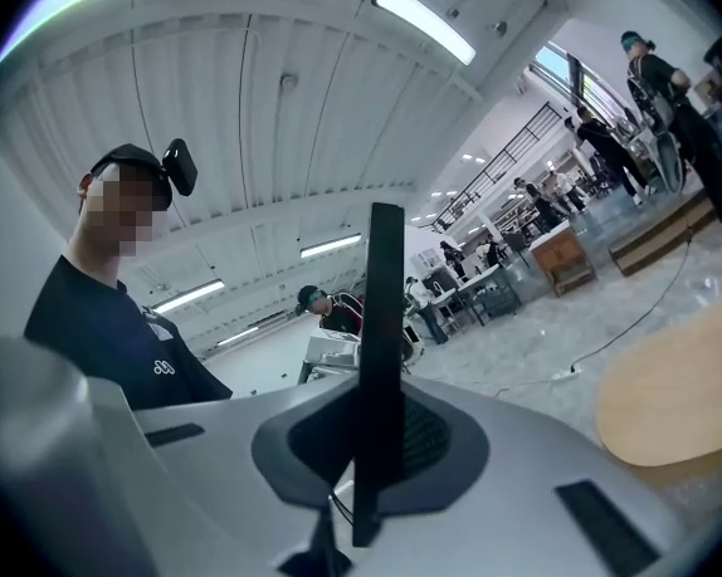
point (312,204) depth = 2.24 m.
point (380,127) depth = 1.72 m.
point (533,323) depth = 1.68 m.
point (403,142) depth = 2.06 m.
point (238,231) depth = 1.87 m.
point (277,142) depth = 1.37 m.
